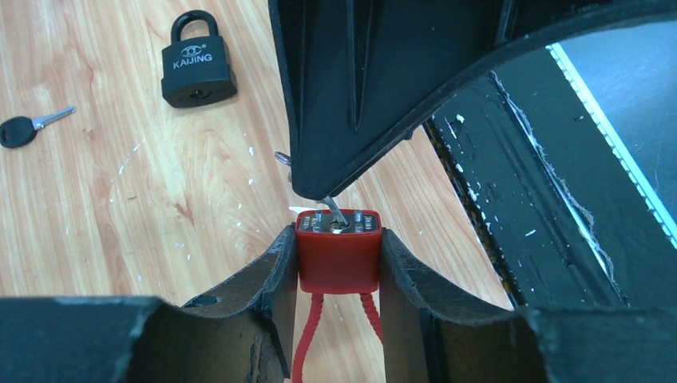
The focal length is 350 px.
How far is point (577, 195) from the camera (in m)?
0.261
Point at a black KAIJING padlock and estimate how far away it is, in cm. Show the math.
Location: (197, 68)
Endpoints: (163, 66), (226, 51)
Apparent size = sqrt((226 - 163)^2 + (66 - 51)^2) = 65 px
True size: about 5.2 cm
Distance = focal length * true size / apparent size = 350 * 5.2 / 65 = 28.0 cm
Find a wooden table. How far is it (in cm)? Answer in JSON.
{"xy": [96, 223], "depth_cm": 27.3}
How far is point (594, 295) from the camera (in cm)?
24.5
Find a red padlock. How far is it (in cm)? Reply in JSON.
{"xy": [338, 267], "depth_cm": 13.4}
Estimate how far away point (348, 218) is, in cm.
13.7
